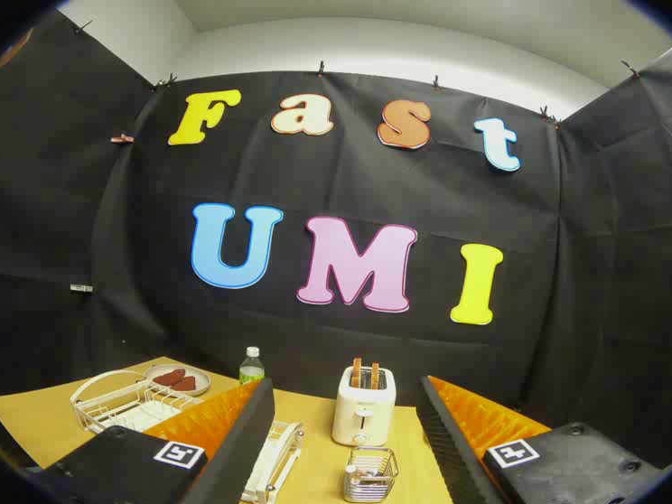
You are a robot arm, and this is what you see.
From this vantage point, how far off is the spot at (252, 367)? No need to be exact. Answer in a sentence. Measured from the camera, the spot at (252, 367) is 60 centimeters away.
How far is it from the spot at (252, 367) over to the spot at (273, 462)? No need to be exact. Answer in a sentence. distance from the spot at (252, 367) to the spot at (273, 462) is roughly 29 centimeters
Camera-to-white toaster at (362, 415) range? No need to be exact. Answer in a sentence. Measured from the camera, the white toaster at (362, 415) is 48 centimeters away.
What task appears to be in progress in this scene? The gripper appears to be approaching a toaster, possibly in order to handle the bread.
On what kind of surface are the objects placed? A yellowish-tan tabletop
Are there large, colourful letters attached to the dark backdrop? Yes, large letters in several colours are attached to the dark backdrop.
